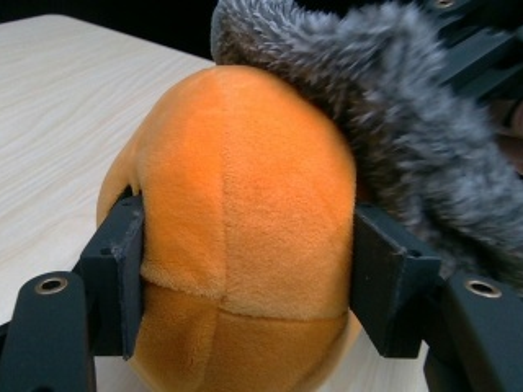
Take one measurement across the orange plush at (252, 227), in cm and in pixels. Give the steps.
Physical span ≈ 5.0 cm
Edge pixels: (146, 229), (352, 227)
Span in pixels = sqrt((352 - 146)^2 + (229 - 227)^2) = 206 px
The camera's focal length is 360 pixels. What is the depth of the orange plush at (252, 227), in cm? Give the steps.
Depth = focal length * physical span / span in pixels = 360 * 5.0 / 206 = 8.7 cm
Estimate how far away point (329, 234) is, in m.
0.084
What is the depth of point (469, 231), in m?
0.108
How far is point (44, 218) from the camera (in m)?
0.232
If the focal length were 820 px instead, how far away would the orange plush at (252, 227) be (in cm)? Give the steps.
Depth = focal length * physical span / span in pixels = 820 * 5.0 / 206 = 19.9 cm
